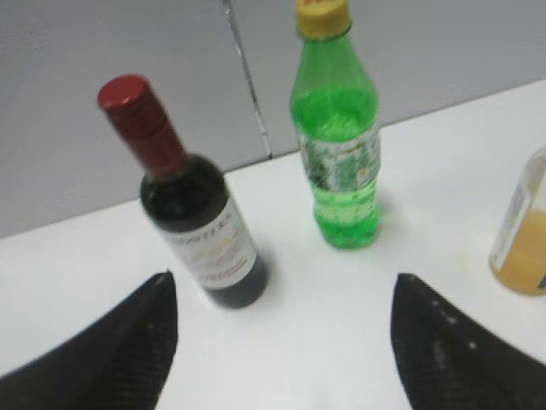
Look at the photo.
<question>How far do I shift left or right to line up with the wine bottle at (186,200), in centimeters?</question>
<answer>6.4cm left</answer>
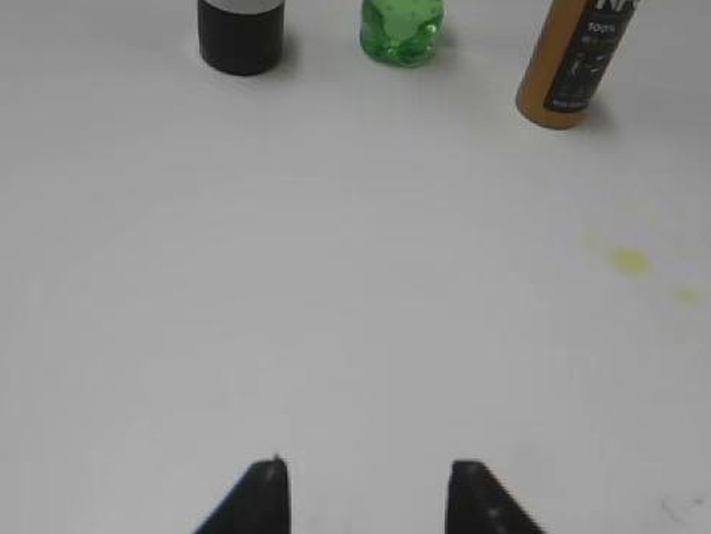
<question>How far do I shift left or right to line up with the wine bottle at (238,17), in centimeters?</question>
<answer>8.0cm left</answer>
